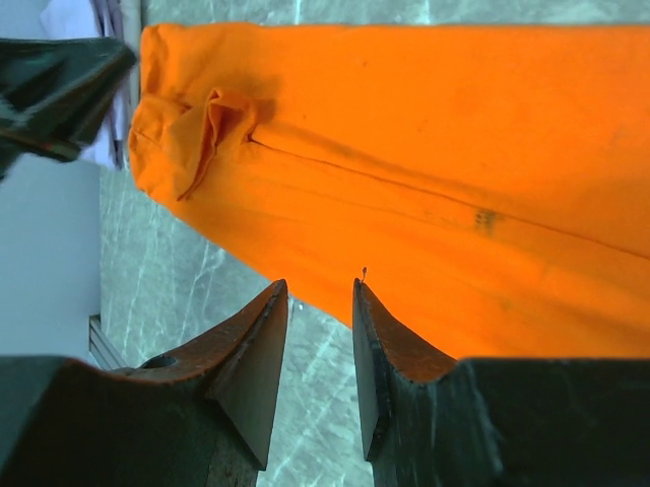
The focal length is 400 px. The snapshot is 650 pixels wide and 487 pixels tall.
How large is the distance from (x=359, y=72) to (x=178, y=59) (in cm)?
24.3

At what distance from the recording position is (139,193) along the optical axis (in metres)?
0.53

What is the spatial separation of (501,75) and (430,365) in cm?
16.3

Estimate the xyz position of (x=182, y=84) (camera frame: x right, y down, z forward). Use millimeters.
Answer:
(-151, -158, 399)

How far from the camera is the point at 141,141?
0.44m

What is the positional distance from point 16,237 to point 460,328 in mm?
708

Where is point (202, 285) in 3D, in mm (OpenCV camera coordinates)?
(-138, 47, 423)

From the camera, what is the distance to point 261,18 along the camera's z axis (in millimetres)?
319

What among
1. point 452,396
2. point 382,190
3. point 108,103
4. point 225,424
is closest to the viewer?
point 452,396

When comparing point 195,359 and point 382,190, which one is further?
point 382,190

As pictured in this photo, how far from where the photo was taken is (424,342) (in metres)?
0.09

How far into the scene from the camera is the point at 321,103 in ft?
0.89

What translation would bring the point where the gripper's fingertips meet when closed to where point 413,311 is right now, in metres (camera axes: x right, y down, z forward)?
(0.052, 0.022, 0.081)

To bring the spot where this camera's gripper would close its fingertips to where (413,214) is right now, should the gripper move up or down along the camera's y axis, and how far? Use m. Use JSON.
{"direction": "up", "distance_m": 0.033}

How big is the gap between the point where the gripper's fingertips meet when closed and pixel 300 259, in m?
0.15

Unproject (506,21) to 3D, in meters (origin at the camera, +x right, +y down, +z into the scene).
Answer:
(0.083, -0.105, 0.188)

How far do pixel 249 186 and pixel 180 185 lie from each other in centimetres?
10.9

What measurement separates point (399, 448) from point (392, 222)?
17.9 cm

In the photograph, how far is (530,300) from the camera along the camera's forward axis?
0.604ft

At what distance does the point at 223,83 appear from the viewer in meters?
0.35

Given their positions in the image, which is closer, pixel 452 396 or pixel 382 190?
pixel 452 396

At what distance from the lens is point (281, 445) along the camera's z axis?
1.128ft

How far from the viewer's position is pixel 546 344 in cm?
18.1

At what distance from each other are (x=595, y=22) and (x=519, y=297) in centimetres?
12.1

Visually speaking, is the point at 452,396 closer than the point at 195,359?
Yes

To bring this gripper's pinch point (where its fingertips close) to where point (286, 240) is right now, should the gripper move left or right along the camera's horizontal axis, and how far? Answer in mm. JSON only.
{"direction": "left", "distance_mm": 29}

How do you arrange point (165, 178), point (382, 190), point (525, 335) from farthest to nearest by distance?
point (165, 178)
point (382, 190)
point (525, 335)
